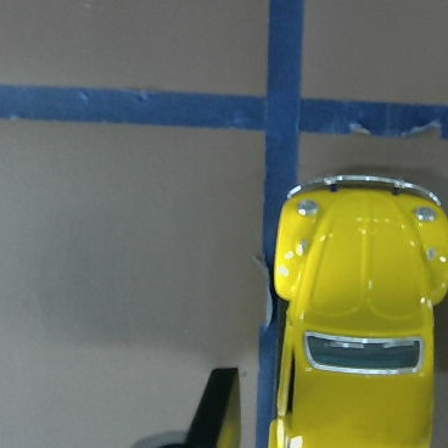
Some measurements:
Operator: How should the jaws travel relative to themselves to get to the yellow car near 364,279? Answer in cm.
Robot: right: 0.2; up: 3.7; back: 1.2
